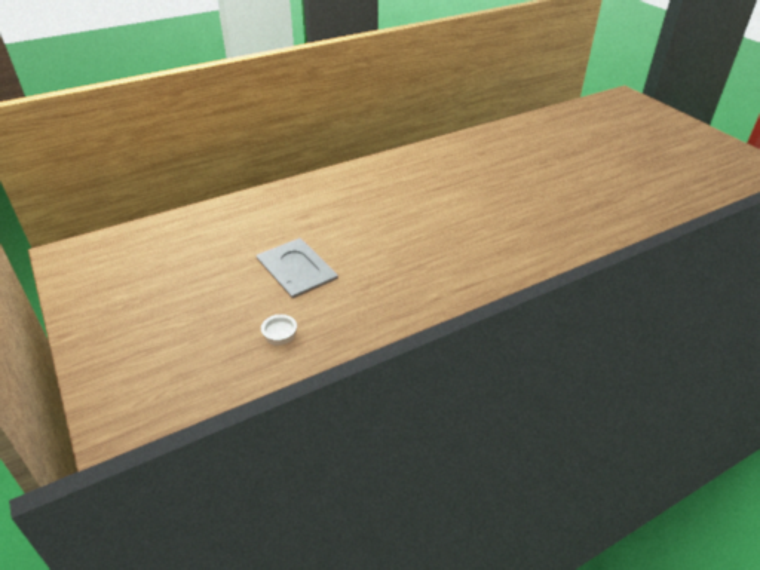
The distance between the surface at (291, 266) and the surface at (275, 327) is 17.7 cm.
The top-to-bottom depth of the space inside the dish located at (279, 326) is 1.3 cm.
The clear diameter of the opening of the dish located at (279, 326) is 5.3 cm.
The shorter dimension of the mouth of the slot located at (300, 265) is 5.1 cm.
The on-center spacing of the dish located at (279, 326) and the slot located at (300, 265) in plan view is 18.6 cm.
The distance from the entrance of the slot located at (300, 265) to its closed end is 0.7 cm.
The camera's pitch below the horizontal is 41 degrees.
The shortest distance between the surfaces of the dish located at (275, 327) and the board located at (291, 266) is 6.3 cm.
